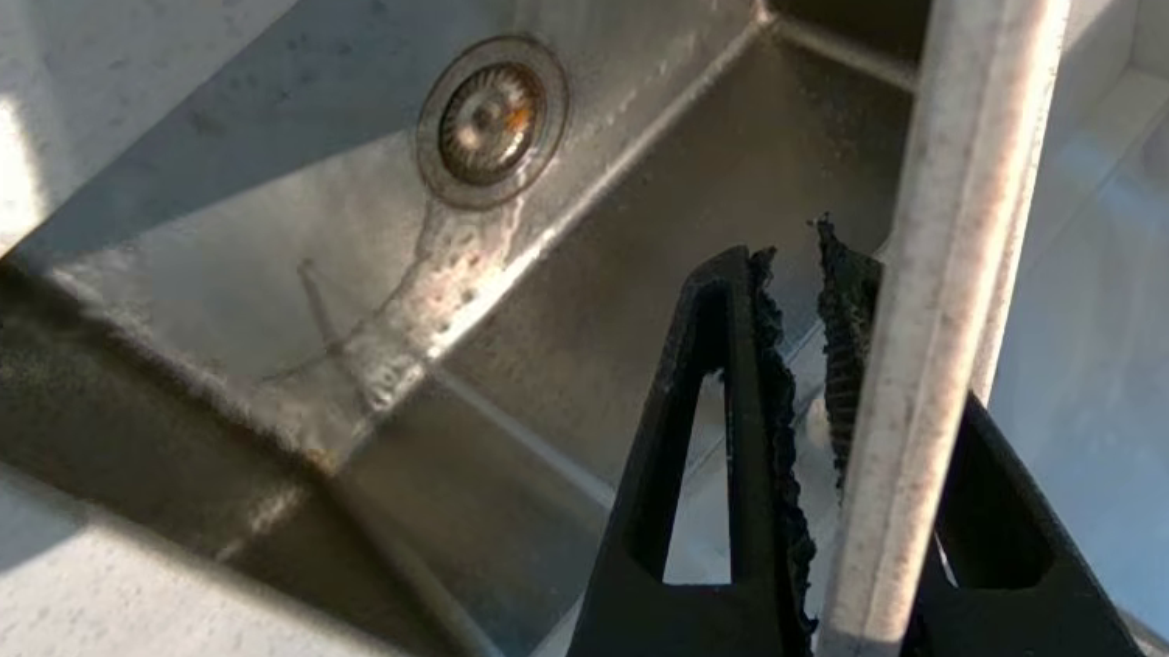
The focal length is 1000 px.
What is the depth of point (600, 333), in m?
0.675
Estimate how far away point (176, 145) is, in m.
0.490
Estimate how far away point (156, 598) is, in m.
0.335
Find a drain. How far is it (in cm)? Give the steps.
Location: (495, 107)
Opposite edges: (436, 195), (546, 49)
Size in the image = √((546 − 436)² + (195 − 49)²) = 183 px
True size ≈ 11.6 cm
Depth = focal length × true size / size in the image = 1000 × 11.6 / 183 = 63.4 cm
